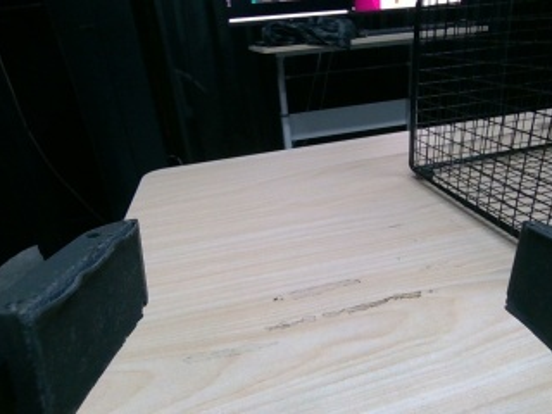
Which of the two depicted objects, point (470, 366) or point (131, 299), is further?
point (470, 366)

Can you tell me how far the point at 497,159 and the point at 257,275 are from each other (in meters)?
0.312

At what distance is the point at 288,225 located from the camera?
1.121 feet

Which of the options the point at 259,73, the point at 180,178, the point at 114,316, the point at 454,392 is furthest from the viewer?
the point at 259,73

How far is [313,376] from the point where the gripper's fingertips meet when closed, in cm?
10.8

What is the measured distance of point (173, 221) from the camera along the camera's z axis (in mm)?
383

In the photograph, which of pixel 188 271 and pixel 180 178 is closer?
pixel 188 271

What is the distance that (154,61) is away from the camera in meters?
1.741

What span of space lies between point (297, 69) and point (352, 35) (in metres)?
0.530

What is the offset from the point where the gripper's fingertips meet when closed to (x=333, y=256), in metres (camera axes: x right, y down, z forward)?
(0.030, 0.030, 0.172)

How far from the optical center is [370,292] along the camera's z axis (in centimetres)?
24.2

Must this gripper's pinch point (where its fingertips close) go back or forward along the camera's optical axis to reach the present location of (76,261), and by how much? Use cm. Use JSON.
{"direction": "back", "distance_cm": 4.2}

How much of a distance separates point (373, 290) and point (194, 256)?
0.150m

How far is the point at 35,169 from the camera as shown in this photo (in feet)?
4.670

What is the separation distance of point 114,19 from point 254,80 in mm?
947

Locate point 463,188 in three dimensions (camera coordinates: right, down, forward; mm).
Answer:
(184, -18, 358)

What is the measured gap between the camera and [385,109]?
212.0 cm

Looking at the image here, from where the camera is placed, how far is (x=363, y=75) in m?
2.478

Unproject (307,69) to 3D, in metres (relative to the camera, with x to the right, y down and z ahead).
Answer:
(0.206, -0.875, 2.380)

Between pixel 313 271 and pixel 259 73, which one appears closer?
pixel 313 271

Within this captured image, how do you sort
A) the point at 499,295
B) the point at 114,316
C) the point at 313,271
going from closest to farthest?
the point at 114,316, the point at 499,295, the point at 313,271

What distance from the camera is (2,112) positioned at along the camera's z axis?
1.296 metres

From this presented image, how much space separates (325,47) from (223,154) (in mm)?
861

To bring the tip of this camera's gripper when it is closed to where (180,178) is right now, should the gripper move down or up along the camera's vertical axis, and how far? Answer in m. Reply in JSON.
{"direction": "up", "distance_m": 0.045}

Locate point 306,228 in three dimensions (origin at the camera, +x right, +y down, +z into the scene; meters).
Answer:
(0.027, 0.019, 0.331)

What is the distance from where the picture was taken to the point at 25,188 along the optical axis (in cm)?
142.6

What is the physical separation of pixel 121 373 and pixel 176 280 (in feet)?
0.285
